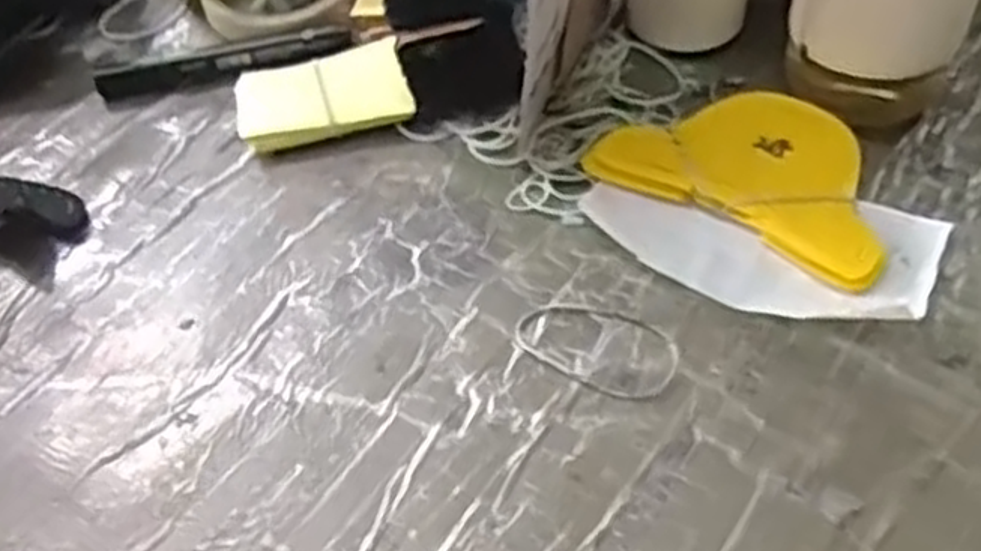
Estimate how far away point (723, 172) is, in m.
0.506
